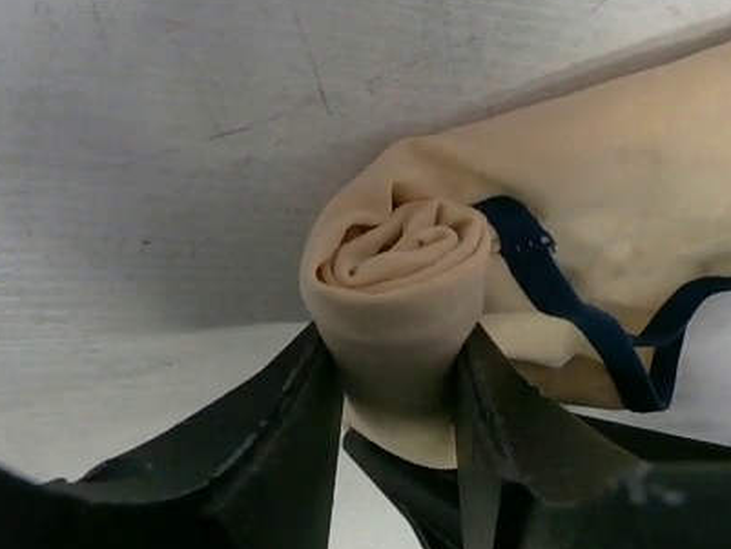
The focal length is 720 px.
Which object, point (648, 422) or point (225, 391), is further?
point (648, 422)

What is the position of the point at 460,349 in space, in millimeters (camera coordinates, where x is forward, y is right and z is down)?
(125, 17, 13)

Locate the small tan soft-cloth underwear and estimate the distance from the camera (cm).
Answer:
(666, 181), 14.2 cm

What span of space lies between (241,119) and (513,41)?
0.047 meters

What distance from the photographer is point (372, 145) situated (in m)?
0.126

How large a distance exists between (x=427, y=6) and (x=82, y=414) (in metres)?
0.110

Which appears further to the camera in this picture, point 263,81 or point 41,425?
point 41,425

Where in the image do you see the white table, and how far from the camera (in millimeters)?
(119, 19), 97 millimeters

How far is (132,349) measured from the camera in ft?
0.481

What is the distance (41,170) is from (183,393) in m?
0.067

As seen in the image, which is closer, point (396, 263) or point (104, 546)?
point (104, 546)

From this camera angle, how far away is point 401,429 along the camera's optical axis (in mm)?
139

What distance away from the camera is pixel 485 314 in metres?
0.149

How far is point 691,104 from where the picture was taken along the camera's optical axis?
0.131 meters

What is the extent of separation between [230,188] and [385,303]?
1.35 inches

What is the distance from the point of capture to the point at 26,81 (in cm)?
10.0

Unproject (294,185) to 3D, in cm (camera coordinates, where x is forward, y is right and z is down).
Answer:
(12.7, -1.2, -1.6)

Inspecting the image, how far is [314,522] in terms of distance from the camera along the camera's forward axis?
0.106 m

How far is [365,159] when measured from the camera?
12.8 centimetres
